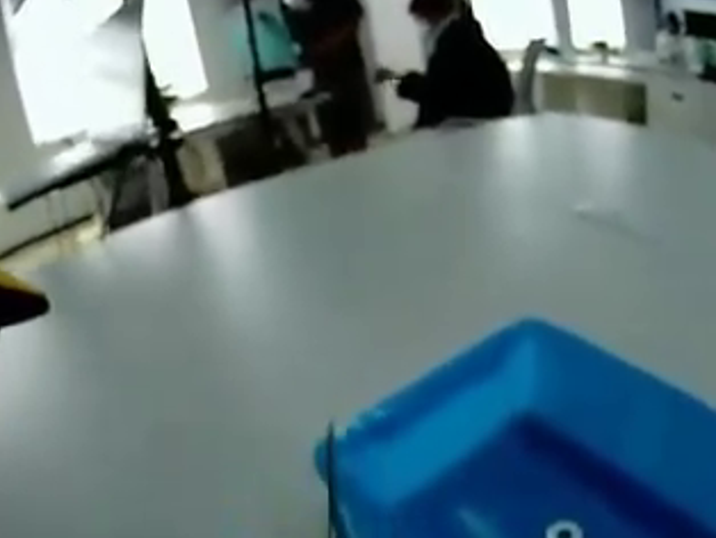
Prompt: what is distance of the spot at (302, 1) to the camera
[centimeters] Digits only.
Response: 218.5

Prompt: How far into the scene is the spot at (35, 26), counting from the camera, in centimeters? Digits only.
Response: 311.4

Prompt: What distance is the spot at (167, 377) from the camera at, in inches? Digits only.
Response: 11.9

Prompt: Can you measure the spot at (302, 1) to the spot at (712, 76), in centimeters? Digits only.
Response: 458.1

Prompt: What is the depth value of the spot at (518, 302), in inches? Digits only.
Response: 13.1

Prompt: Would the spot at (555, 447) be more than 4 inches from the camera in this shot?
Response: yep

